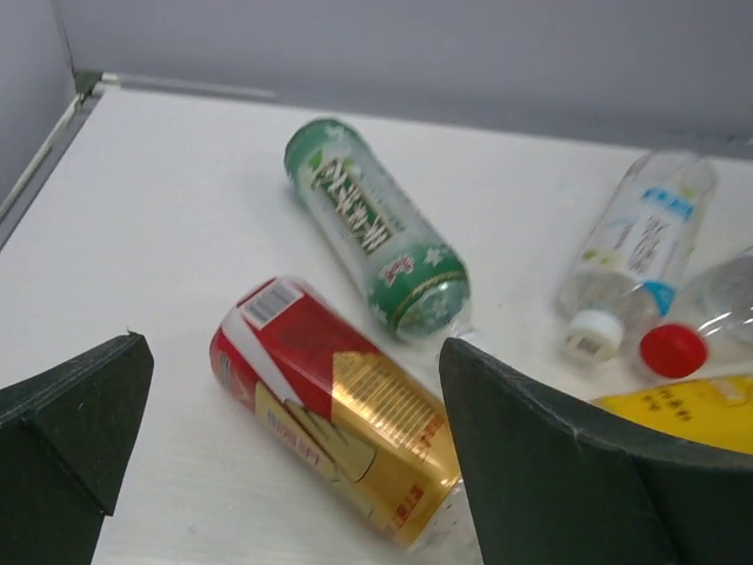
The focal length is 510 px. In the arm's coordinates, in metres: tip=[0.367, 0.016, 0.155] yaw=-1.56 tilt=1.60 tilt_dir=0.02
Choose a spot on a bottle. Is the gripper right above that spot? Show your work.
Bottle: pixel (615, 297)
Spot straight below the gripper: (280, 510)
Error right in the image ~ 0.200 m
Error up in the image ~ 0.118 m
Image right, in the arm's axes = (cos(yaw), sin(yaw)) = (cos(-1.56), sin(-1.56)) = (0.011, -1.000)
Image up, in the arm's axes = (-sin(yaw), cos(yaw)) = (1.000, 0.011)
Move = error right * image right + error up * image up = 0.200 * (0.011, -1.000) + 0.118 * (1.000, 0.011) = (0.120, -0.199) m
New position = tip + move = (0.367, 0.016) + (0.120, -0.199) = (0.487, -0.183) m
Distance to move = sqrt(0.120**2 + (-0.199)**2) = 0.232 m
Lined up (within 0.02 m)? 0.232 >= 0.02, so no
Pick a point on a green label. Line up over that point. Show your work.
Green label: pixel (334, 183)
Spot straight below the gripper: (280, 510)
Error right in the image ~ 0.025 m
Error up in the image ~ 0.202 m
Image right, in the arm's axes = (cos(yaw), sin(yaw)) = (cos(-1.56), sin(-1.56)) = (0.011, -1.000)
Image up, in the arm's axes = (-sin(yaw), cos(yaw)) = (1.000, 0.011)
Move = error right * image right + error up * image up = 0.025 * (0.011, -1.000) + 0.202 * (1.000, 0.011) = (0.202, -0.023) m
New position = tip + move = (0.367, 0.016) + (0.202, -0.023) = (0.569, -0.007) m
Distance to move = sqrt(0.202**2 + (-0.023)**2) = 0.203 m
Lined up already (within 0.02 m)? 0.203 >= 0.02, so no
